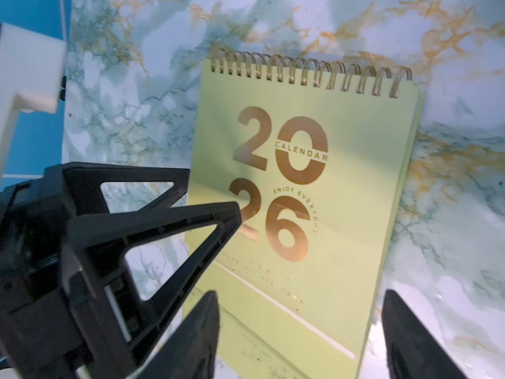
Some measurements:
> Give the depth of the yellow-green calendar relative to the camera. Report lengths in inches.
Depth: 6.8 inches.
> Which way should you move, and how far in each direction, so you point directly at the yellow-green calendar, in inches?
Go 0.3 inches right and 0.8 inches up.
